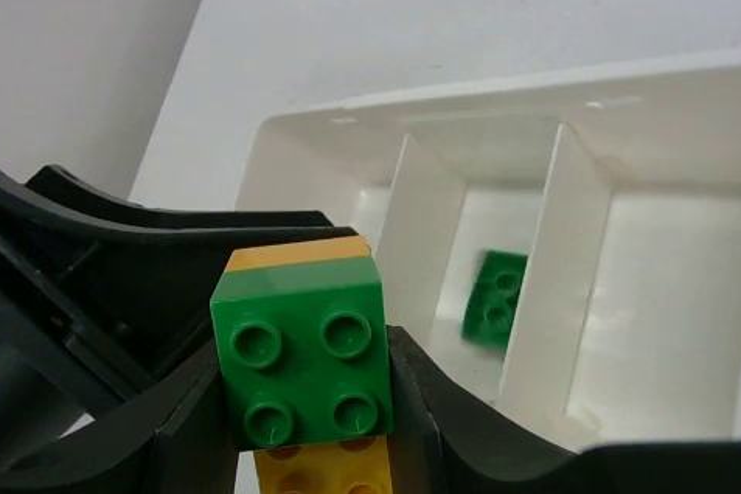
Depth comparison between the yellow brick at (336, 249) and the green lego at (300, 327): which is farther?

yellow brick

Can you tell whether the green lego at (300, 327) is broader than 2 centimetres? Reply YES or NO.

YES

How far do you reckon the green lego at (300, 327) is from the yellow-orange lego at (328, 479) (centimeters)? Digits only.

4.2

